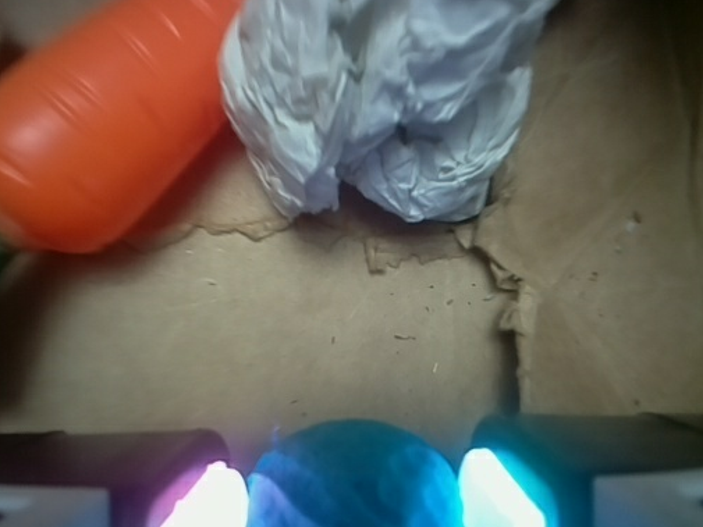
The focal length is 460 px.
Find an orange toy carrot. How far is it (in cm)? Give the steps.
Position in the image: (81, 135)
Edges: (1, 78), (125, 231)
Apparent size = √((125 - 1)² + (231 - 78)²) = 197 px
Actual size ≈ 2.9 cm
Distance from the camera = focal length × actual size / apparent size = 460 × 2.9 / 197 = 6.8 cm
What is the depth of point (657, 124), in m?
0.093
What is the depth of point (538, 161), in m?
0.090
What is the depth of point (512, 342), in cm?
9.3
